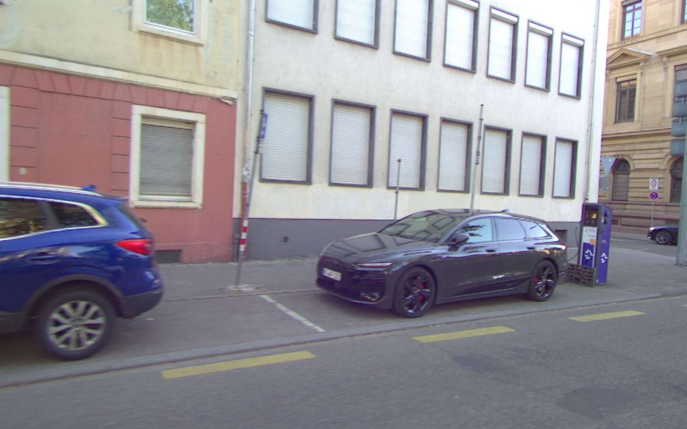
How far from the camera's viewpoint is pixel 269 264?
9657 mm

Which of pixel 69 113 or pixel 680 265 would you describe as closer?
pixel 69 113

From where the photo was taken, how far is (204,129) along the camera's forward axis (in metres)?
9.57

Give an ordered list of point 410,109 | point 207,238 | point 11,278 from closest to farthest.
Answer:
point 11,278, point 207,238, point 410,109

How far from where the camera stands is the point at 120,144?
341 inches

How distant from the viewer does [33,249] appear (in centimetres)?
412

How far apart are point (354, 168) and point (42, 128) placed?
22.5ft

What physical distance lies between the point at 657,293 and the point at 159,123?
34.5 feet

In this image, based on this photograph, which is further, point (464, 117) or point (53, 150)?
point (464, 117)

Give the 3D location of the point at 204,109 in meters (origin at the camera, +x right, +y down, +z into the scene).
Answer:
(-2.92, -2.13, 9.57)

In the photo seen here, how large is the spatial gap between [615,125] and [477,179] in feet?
64.5

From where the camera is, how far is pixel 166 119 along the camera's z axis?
9305mm

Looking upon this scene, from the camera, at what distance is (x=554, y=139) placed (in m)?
16.5

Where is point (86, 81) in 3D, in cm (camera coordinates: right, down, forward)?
(-471, -233, 826)

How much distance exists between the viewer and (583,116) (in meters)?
17.1

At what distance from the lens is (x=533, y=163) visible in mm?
15936

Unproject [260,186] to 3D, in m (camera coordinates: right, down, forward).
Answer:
(-1.89, -0.62, 10.39)

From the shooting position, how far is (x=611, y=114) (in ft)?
96.4

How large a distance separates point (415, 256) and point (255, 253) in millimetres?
4838

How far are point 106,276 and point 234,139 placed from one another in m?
5.92

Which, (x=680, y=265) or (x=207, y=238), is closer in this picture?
(x=207, y=238)

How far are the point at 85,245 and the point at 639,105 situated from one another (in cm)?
3137

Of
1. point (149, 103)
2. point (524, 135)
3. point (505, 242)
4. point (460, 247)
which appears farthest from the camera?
point (524, 135)
